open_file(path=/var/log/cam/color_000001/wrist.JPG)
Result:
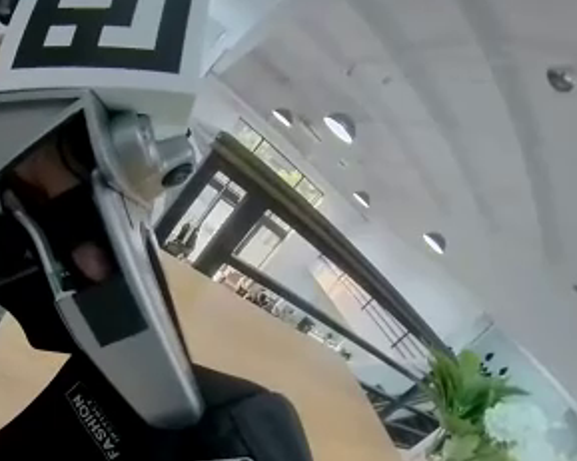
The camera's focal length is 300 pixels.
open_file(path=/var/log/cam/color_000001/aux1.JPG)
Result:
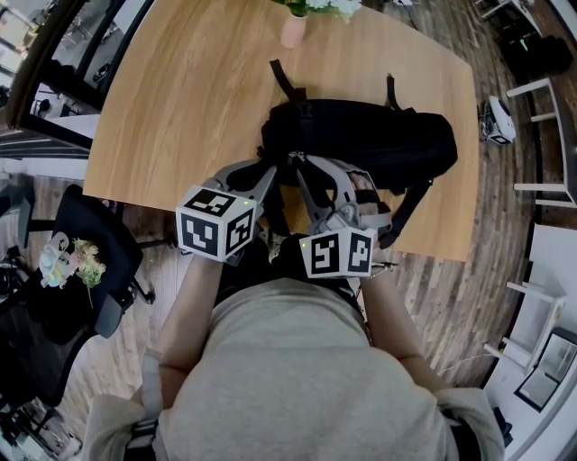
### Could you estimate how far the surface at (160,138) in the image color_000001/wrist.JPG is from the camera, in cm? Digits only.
13.3

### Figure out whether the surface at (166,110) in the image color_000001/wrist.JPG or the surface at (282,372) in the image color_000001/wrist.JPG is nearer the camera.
surface at (166,110) in the image color_000001/wrist.JPG

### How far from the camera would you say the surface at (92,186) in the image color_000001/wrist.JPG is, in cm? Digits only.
8.8

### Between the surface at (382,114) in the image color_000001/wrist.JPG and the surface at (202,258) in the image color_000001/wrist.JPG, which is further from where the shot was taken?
surface at (382,114) in the image color_000001/wrist.JPG

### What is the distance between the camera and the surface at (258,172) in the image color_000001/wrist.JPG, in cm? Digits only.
71.1

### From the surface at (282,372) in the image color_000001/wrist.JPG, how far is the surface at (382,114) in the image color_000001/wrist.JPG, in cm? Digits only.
530.1

